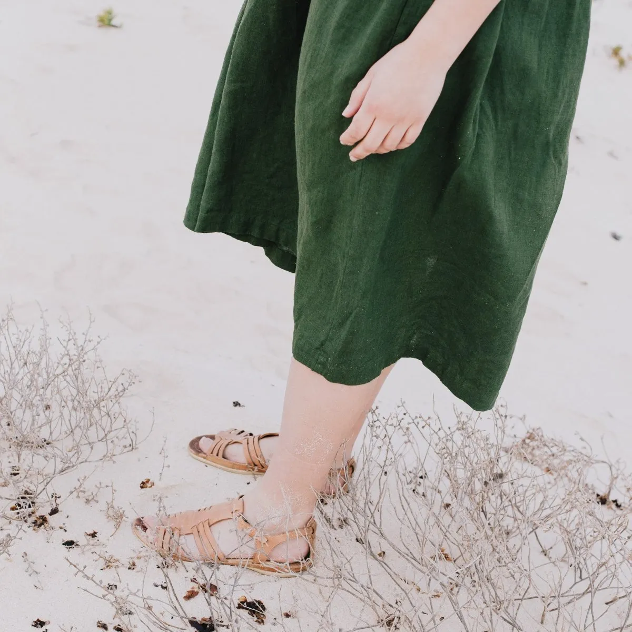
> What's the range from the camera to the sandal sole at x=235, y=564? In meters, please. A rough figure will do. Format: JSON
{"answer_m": 1.4}
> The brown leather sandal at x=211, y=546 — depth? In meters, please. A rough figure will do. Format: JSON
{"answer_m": 1.4}
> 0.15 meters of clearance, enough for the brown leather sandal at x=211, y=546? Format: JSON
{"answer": true}
